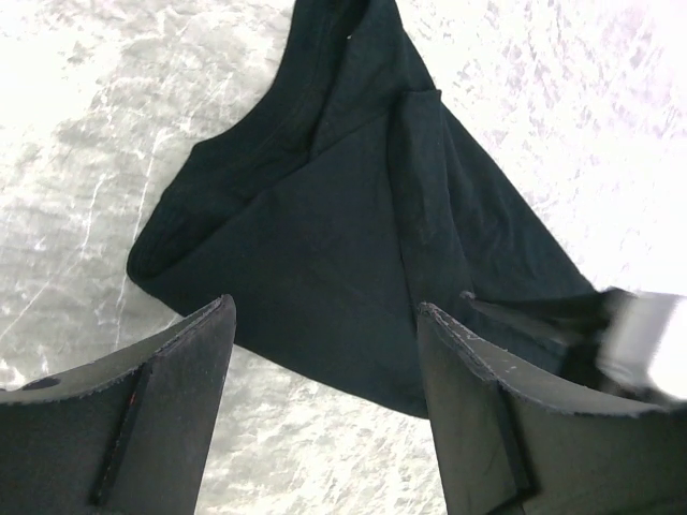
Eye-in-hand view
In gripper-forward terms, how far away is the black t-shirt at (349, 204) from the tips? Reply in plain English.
Measured along the approach axis, the fingertips are short of the black t-shirt at (349, 204) by 6 inches.
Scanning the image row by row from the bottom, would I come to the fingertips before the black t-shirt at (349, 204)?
Yes.
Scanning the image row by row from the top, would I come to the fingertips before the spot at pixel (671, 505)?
Yes.
